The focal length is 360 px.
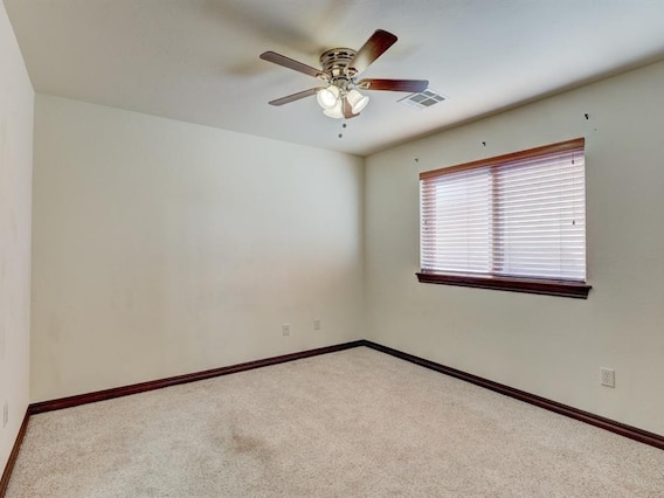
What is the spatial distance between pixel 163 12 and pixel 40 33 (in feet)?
2.47

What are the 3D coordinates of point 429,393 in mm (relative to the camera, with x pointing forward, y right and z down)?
(3087, 814, 1211)

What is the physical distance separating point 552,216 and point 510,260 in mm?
483

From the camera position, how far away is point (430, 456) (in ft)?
7.08

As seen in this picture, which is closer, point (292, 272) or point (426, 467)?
point (426, 467)

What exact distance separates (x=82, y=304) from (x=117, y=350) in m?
0.46

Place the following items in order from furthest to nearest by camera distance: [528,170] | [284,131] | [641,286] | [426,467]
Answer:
1. [284,131]
2. [528,170]
3. [641,286]
4. [426,467]

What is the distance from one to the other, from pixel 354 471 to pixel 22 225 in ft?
8.29

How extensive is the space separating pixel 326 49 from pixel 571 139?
6.32 feet

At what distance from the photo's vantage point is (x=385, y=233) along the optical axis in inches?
171

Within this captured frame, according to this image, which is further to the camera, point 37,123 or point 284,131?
point 284,131

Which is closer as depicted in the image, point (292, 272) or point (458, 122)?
point (458, 122)

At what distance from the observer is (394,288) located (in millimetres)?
4207

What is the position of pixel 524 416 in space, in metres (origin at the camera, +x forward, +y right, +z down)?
(2.69, 1.38, 1.21)

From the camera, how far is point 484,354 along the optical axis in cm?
330

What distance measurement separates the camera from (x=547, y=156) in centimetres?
289

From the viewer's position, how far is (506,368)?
3127 mm

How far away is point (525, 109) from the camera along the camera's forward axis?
3014 millimetres

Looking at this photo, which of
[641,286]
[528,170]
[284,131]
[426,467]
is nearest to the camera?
[426,467]

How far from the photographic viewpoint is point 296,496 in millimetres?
1789

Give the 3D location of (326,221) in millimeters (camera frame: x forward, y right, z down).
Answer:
(4286, -67, -322)

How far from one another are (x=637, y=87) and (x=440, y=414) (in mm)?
2566

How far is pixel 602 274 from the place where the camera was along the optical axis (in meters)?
2.59
